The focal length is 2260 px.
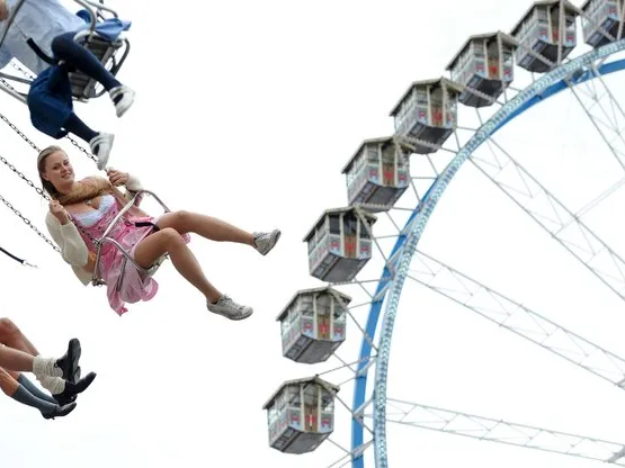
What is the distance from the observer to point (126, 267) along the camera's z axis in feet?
44.0

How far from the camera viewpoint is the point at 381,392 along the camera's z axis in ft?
65.8

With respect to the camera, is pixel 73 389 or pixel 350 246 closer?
pixel 73 389

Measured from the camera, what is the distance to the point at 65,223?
1314 centimetres

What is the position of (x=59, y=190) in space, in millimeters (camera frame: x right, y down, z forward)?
(-1534, -262, 13667)

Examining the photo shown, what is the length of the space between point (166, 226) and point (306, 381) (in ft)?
22.9

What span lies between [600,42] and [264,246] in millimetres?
11099

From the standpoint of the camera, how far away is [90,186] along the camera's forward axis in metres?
13.8

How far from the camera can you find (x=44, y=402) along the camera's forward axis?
547 inches

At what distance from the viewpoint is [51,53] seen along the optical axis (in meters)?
13.7

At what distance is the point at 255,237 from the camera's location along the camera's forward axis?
43.3 feet

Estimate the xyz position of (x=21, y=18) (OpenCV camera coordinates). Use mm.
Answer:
(-1778, -1320, 13814)

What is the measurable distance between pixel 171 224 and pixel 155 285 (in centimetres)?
42

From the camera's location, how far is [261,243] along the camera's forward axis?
13.2 meters

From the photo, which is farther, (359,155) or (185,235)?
(359,155)

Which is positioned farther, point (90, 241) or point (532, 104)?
point (532, 104)

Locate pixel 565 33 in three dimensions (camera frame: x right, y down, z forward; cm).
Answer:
(258, -205, 2302)

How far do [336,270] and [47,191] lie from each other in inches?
284

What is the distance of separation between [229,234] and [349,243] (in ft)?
24.4

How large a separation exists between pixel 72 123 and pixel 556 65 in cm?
1018

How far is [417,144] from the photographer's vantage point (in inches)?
855
